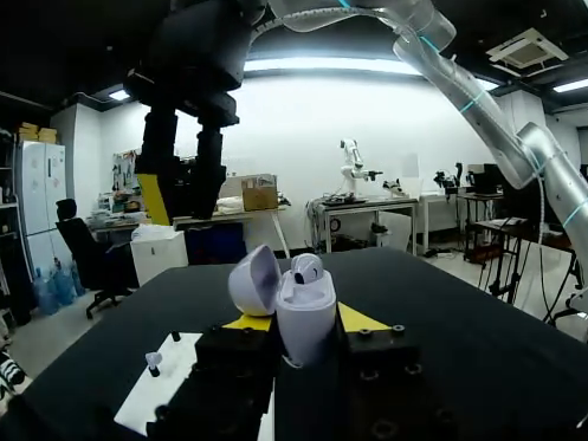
[request] How much is the width of the earbud at (305, 265)? In inches, please.
[reply] 0.5
